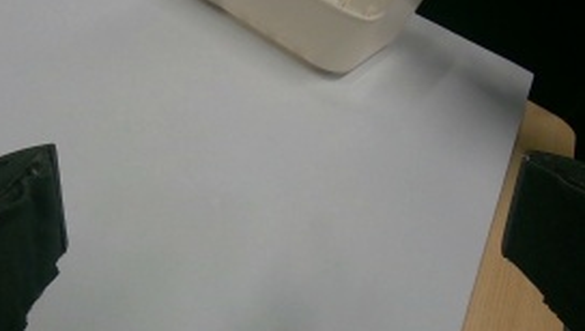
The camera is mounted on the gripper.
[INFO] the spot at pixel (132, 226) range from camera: 188 millimetres
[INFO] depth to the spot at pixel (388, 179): 276 millimetres
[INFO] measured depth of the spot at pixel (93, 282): 165 millimetres
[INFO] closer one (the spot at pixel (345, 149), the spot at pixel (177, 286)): the spot at pixel (177, 286)
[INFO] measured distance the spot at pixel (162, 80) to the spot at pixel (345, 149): 116 millimetres
